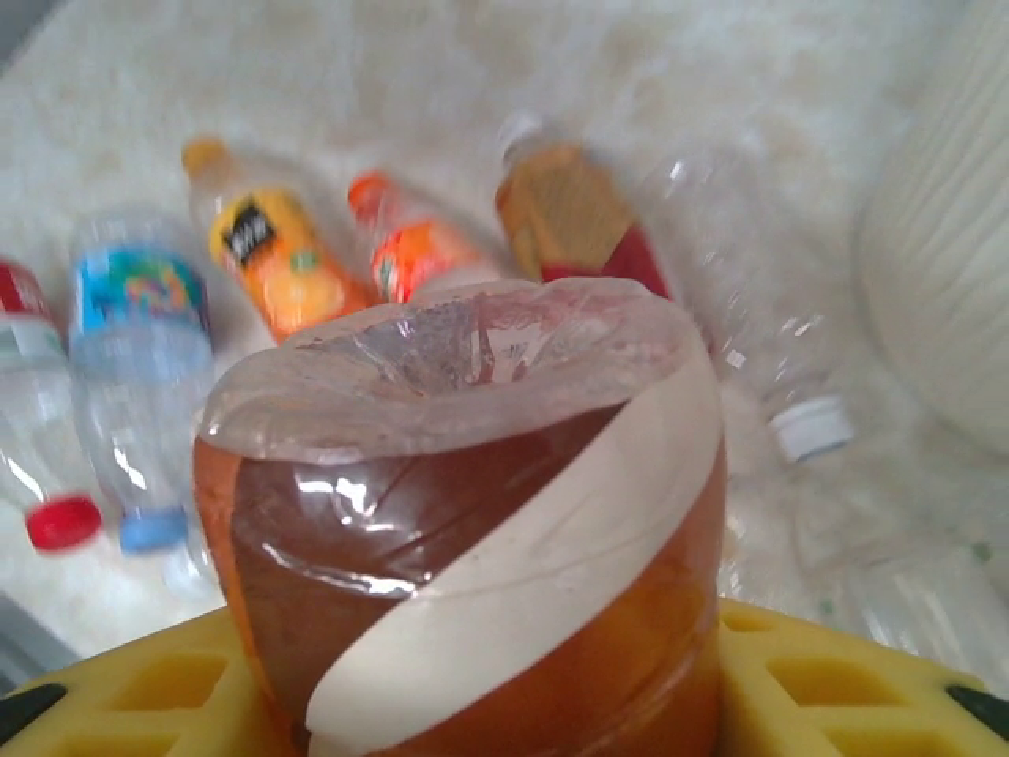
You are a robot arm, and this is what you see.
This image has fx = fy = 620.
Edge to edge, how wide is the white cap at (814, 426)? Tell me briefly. 3.0 cm wide.
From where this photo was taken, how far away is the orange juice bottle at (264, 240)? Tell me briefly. Its depth is about 33.7 cm.
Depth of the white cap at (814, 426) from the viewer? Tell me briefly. Approximately 27.1 cm.
